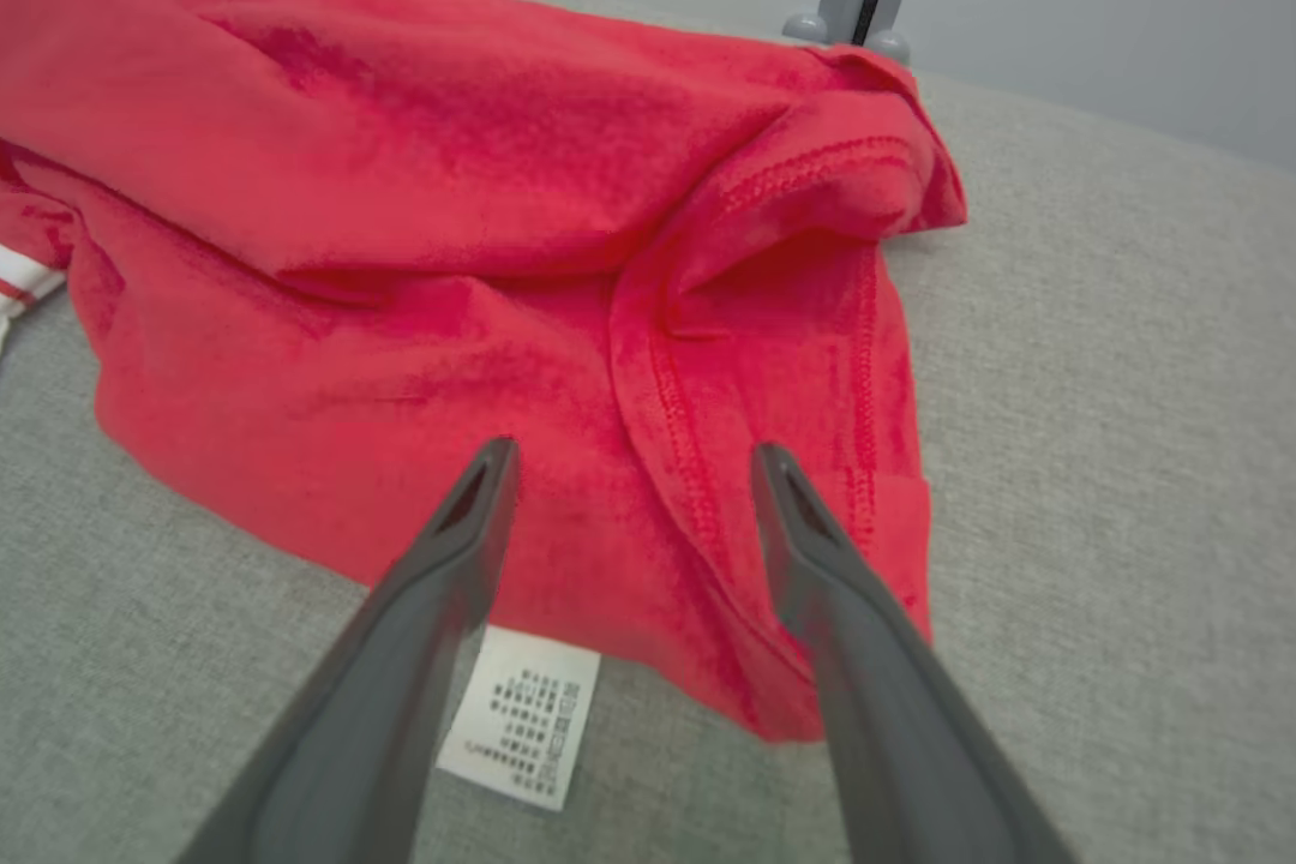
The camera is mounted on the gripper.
The white label has a width of 2.5 centimetres.
The distance from the camera to the red hem is 13.5 centimetres.
